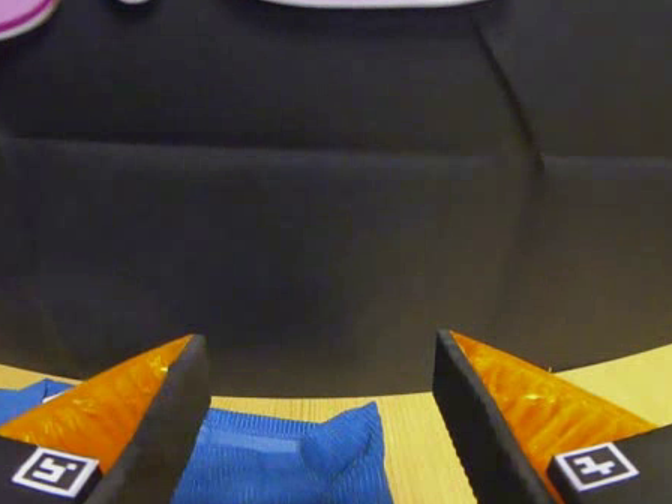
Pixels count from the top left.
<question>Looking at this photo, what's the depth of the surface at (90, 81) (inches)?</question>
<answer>8.4</answer>
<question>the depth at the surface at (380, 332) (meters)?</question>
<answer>0.322</answer>
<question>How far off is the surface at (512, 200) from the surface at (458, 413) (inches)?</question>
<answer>6.9</answer>
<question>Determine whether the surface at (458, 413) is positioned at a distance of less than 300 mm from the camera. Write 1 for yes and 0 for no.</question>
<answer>1</answer>
